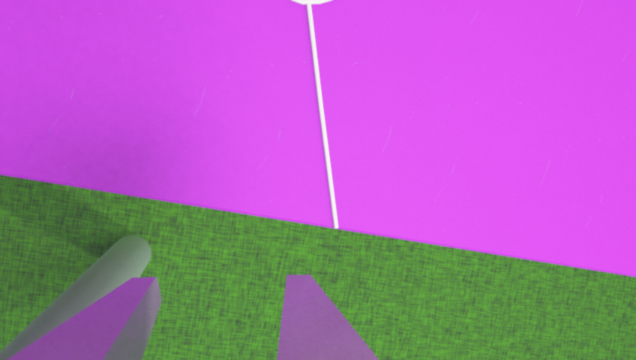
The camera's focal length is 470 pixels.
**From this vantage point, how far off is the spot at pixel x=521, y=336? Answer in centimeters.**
137.7cm.

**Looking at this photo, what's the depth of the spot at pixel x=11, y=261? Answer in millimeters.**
1088mm.

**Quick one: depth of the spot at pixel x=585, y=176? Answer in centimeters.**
45.2cm.

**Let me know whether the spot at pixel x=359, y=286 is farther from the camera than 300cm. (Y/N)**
N.

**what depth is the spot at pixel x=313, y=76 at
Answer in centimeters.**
39.2cm.

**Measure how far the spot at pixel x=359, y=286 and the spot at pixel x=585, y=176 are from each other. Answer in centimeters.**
87.5cm.

